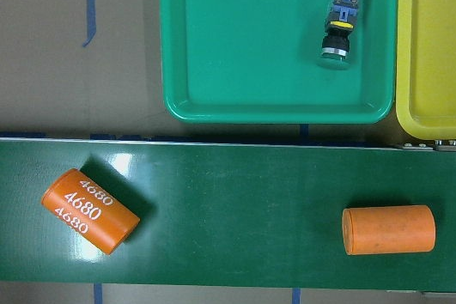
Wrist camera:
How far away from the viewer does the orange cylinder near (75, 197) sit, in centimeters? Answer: 38.4 cm
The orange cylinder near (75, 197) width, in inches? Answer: 1.8 in
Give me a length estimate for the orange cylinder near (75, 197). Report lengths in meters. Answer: 0.085 m
